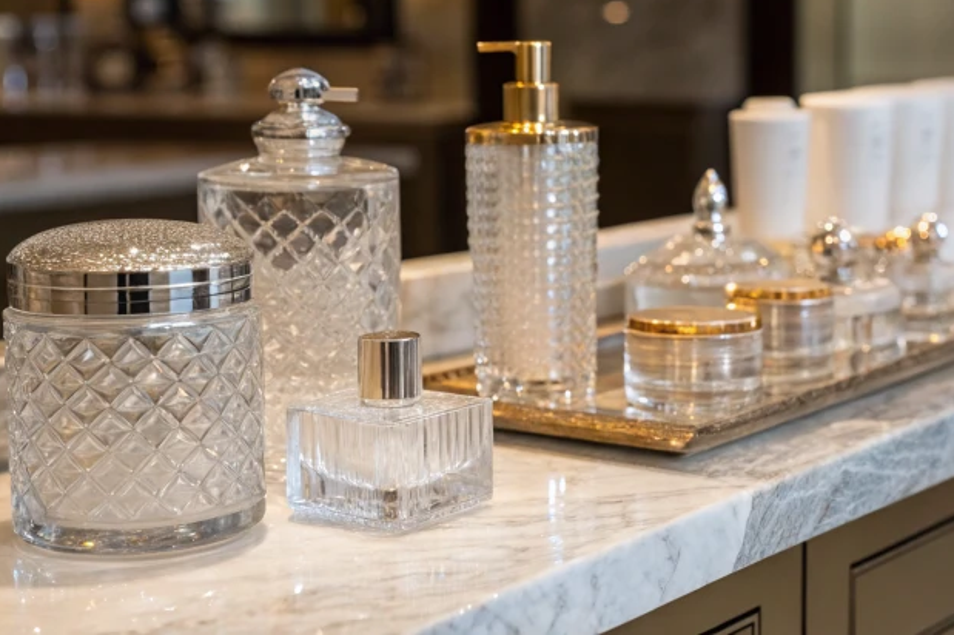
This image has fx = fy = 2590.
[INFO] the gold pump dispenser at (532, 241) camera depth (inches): 54
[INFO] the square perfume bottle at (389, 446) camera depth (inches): 46
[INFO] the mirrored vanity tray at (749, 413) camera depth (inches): 52
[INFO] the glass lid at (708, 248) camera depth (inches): 60
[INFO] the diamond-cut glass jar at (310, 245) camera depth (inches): 50
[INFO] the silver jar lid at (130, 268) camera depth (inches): 44
